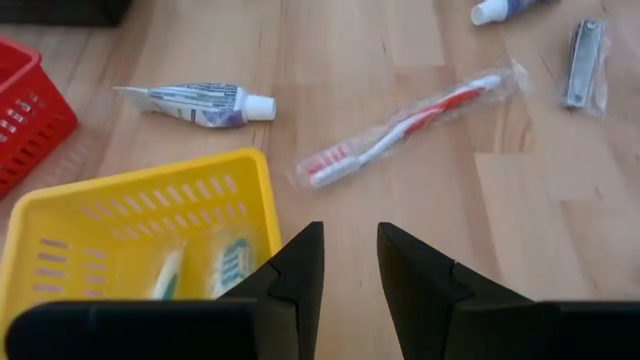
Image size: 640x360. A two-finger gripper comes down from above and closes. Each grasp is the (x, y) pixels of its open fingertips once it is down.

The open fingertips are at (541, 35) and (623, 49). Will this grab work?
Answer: Yes

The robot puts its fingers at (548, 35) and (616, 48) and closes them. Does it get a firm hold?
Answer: Yes

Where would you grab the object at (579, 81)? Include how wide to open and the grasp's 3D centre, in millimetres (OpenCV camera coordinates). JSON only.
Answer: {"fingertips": [[555, 48], [611, 58]], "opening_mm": 40, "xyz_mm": [200, -99, 246]}

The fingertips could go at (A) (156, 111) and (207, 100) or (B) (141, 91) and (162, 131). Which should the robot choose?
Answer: B

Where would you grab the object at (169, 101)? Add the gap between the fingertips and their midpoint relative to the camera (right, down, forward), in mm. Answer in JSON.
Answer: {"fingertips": [[189, 148], [218, 72]], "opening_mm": 66, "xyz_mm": [-82, -52, 225]}

